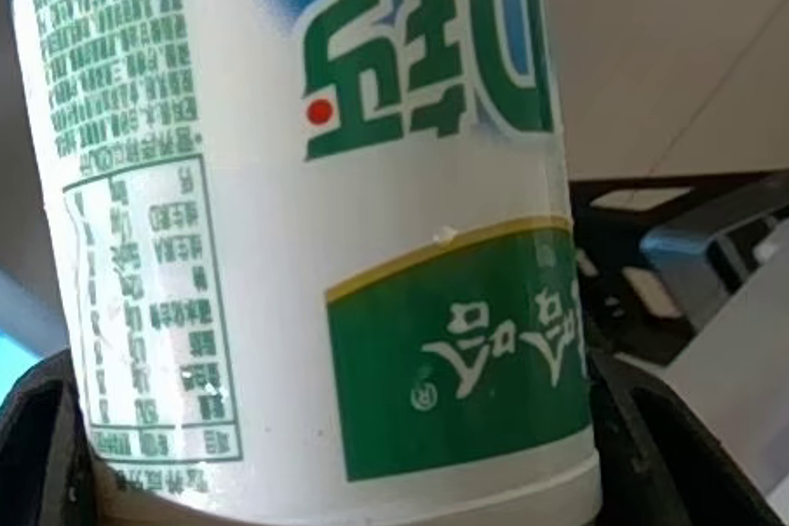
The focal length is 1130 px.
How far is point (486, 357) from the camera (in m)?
0.103
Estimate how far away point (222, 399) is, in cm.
10.4
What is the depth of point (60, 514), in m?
0.107
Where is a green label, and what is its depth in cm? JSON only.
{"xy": [465, 363], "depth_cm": 10.2}
